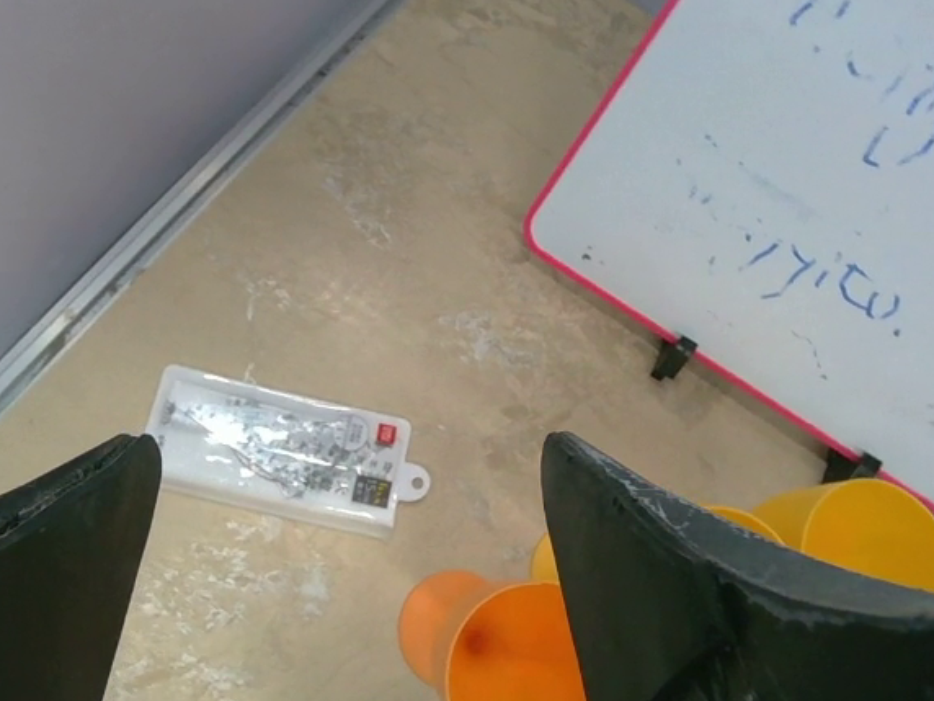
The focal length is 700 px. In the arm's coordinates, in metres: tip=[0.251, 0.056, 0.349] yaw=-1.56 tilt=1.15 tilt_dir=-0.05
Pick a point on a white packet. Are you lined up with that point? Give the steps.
White packet: pixel (299, 458)
Going straight down, the gripper lands at: (300, 523)
Gap right in the picture: about -0.003 m
Gap up in the picture: about 0.042 m
Picture right, in the arm's axes = (cos(yaw), sin(yaw)) = (cos(-1.56), sin(-1.56)) = (0.011, -1.000)
Picture up, in the arm's axes = (-sin(yaw), cos(yaw)) = (1.000, 0.011)
Move = gap right * picture right + gap up * picture up = -0.003 * (0.011, -1.000) + 0.042 * (1.000, 0.011) = (0.042, 0.003) m
New position = tip + move = (0.251, 0.056) + (0.042, 0.003) = (0.293, 0.059) m
Length of the move = sqrt(0.042^2 + 0.003^2) = 0.042 m
Lined up (within 0.02 m)? 0.042 >= 0.02, so no
